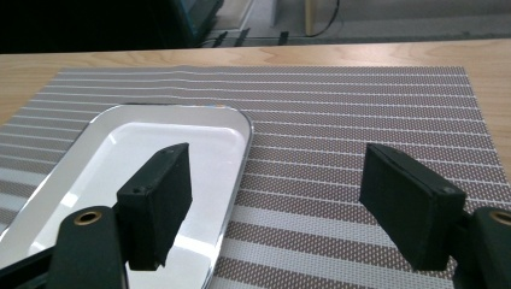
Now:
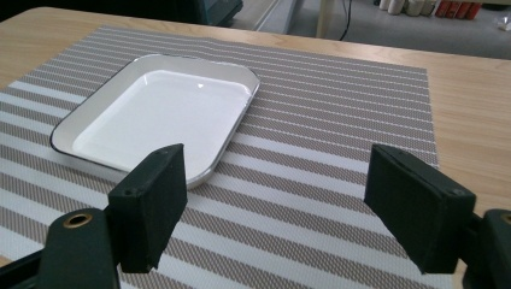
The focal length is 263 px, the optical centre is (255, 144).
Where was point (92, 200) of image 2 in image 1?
out of view
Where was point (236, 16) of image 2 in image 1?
[219, 12]
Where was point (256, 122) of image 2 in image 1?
[257, 184]
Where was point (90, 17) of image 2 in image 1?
[49, 60]
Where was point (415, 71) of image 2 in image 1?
[449, 73]
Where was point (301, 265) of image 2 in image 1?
out of view
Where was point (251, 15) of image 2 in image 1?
[234, 8]
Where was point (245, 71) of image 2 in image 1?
[232, 113]
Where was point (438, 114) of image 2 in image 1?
[498, 136]
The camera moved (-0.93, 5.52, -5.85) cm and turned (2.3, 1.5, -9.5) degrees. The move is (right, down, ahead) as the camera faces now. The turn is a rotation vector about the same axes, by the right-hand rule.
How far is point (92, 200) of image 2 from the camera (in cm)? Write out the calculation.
Same point in image 1: out of view, so can't triangulate
Depth by eye ≈ 19.6 cm
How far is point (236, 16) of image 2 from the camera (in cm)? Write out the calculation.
Same point in image 1: (219, 12)
Lens distortion: small
Without the rotation = (219, 12) rotated by (-2.3, -1.5, 9.5) degrees = (234, 20)
Parallax in y = 20 - 16 = 4 px, too small to triangulate
Depth by eye ≈ 186.8 cm
